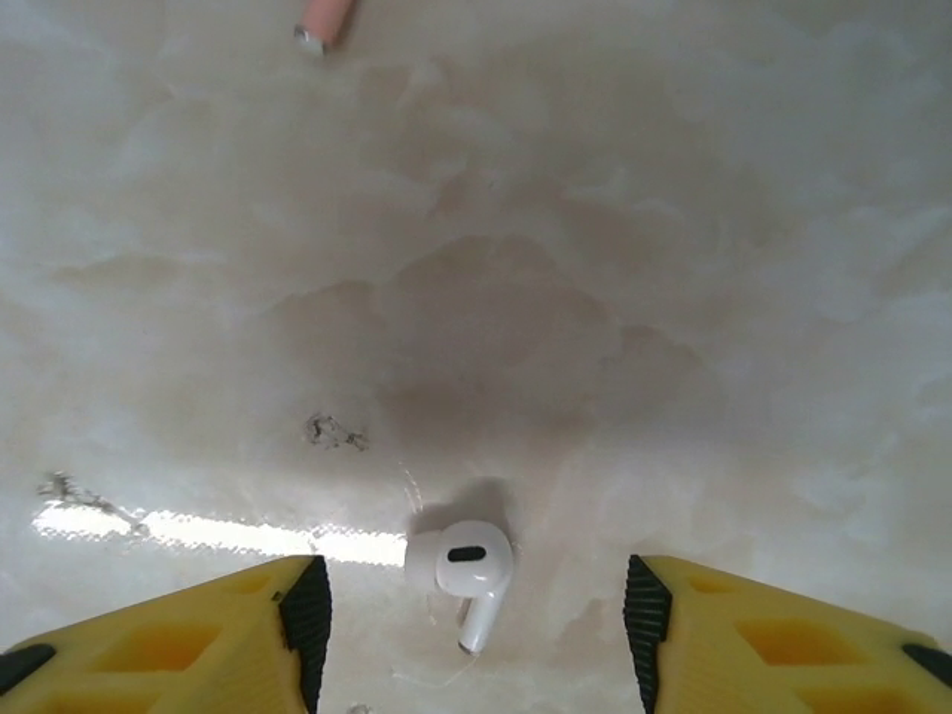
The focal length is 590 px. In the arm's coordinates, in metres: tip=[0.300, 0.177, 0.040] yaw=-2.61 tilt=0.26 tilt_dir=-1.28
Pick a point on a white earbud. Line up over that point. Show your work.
White earbud: pixel (464, 563)
Going straight down, the gripper lands at: (471, 512)
Gap right in the picture: about -0.001 m
Gap up in the picture: about -0.008 m
Picture right, in the arm's axes = (cos(yaw), sin(yaw)) = (cos(-2.61), sin(-2.61)) = (-0.862, -0.507)
Picture up, in the arm's axes = (-sin(yaw), cos(yaw)) = (0.507, -0.862)
Move = gap right * picture right + gap up * picture up = -0.001 * (-0.862, -0.507) + (-0.008) * (0.507, -0.862) = (-0.003, 0.007) m
New position = tip + move = (0.300, 0.177) + (-0.003, 0.007) = (0.297, 0.184) m
Length of the move = sqrt((-0.003)^2 + 0.007^2) = 0.008 m
Already lined up (within 0.02 m)? 0.008 < 0.02, so yes
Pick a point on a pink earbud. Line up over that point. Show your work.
Pink earbud: pixel (320, 23)
Going straight down, the gripper lands at: (471, 512)
Gap right in the picture: about -0.024 m
Gap up in the picture: about 0.091 m
Picture right, in the arm's axes = (cos(yaw), sin(yaw)) = (cos(-2.61), sin(-2.61)) = (-0.862, -0.507)
Picture up, in the arm's axes = (-sin(yaw), cos(yaw)) = (0.507, -0.862)
Move = gap right * picture right + gap up * picture up = -0.024 * (-0.862, -0.507) + 0.091 * (0.507, -0.862) = (0.067, -0.066) m
New position = tip + move = (0.300, 0.177) + (0.067, -0.066) = (0.367, 0.111) m
Length of the move = sqrt(0.067^2 + (-0.066)^2) = 0.094 m
Already lined up (within 0.02 m)? 0.094 >= 0.02, so no
